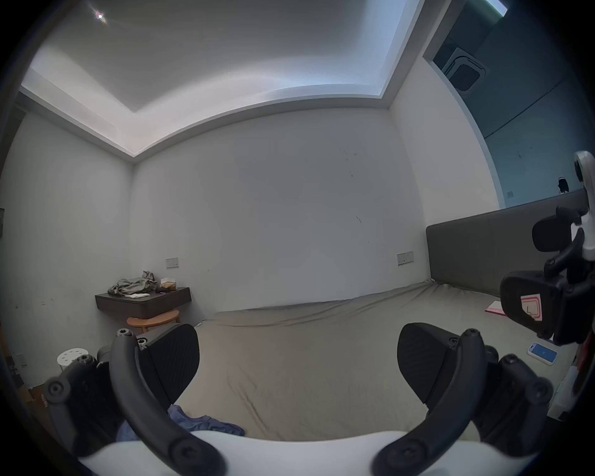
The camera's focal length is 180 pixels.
Guess how far pixel (304, 354) is from the lens. Answer in feet.

2.3 ft

How much is the distance from pixel (305, 189) to pixel (378, 149) in feet?

2.8 ft

What distance separates pixel (305, 189) from the camera in feet?

4.8 ft

What depth would a depth sensor at the camera report for pixel (240, 210) in feet?

4.9 ft

the depth at pixel (376, 223) in feet?

4.7 ft

Distance of pixel (177, 144) relative to pixel (304, 354) in feet?

7.6 ft

Estimate how far pixel (240, 210) lies from pixel (376, 223) in the physical scene. Answer in feet.

3.9 ft

closer one? pixel (438, 191) / pixel (177, 144)

Pixel (438, 191)

